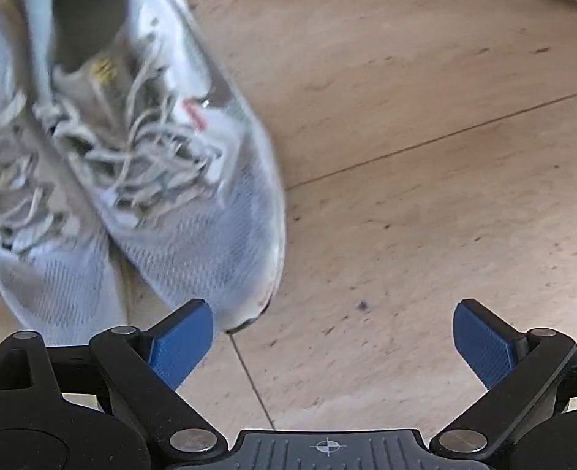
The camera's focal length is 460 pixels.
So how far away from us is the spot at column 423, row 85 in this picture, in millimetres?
Around 255 mm
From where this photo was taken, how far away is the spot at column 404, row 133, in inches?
Around 10.2 in
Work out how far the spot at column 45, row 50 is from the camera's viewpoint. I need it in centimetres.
Around 17.8 cm
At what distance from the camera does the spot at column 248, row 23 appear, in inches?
Around 9.7 in
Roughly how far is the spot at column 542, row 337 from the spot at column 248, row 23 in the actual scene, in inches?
Around 9.0 in
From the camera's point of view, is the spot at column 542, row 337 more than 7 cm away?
Yes
